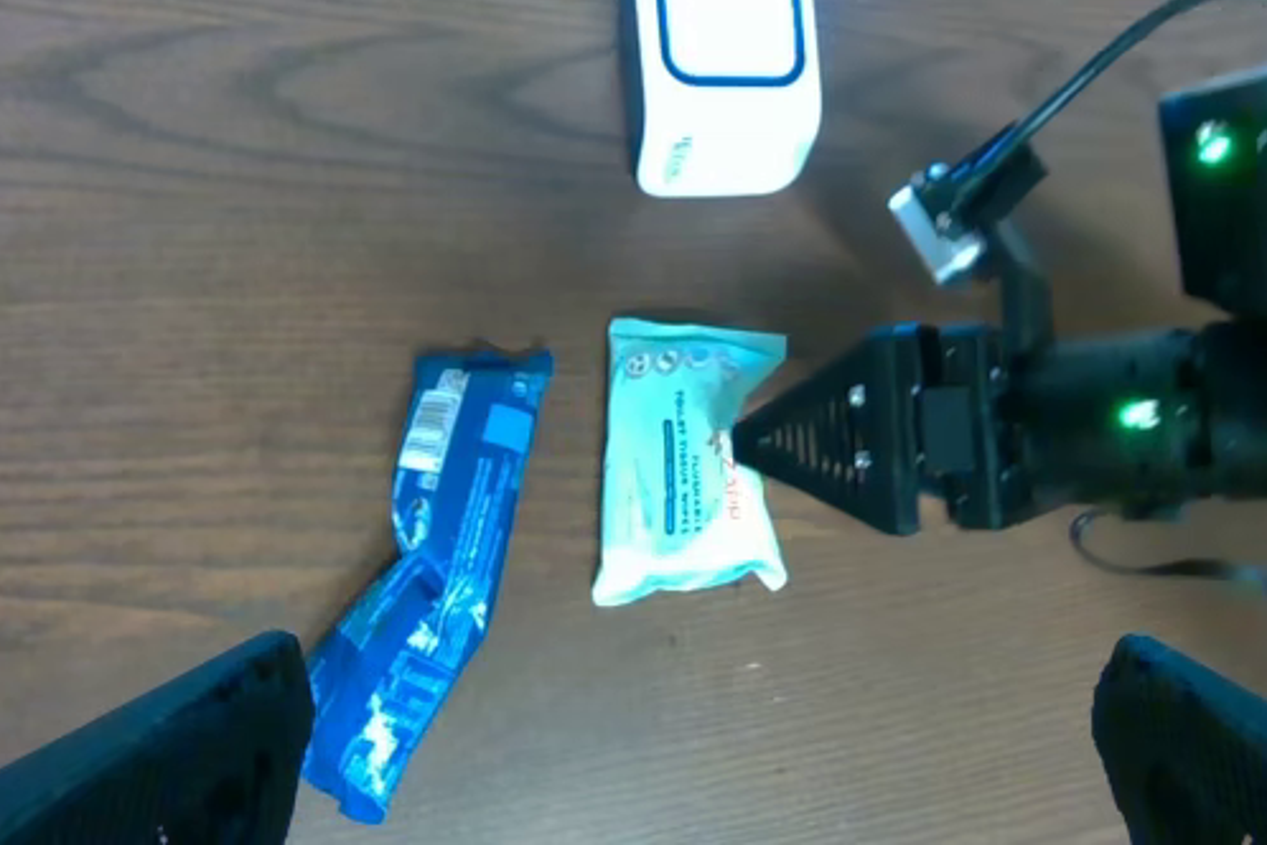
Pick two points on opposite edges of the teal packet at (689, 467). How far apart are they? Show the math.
Physical span ≈ 11.8 cm
Opposite edges: (689, 327), (689, 589)
Apparent span = 589 - 327 = 262 px
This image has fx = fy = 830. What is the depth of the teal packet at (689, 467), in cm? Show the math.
Distance = focal length × physical span / apparent span = 830 × 11.8 / 262 = 37.4 cm
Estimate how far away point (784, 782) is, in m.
0.355
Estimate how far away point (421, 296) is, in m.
0.386
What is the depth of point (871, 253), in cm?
45.3
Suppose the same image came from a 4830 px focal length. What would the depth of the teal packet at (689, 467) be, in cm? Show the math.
Distance = focal length × physical span / apparent span = 4830 × 11.8 / 262 = 217.5 cm
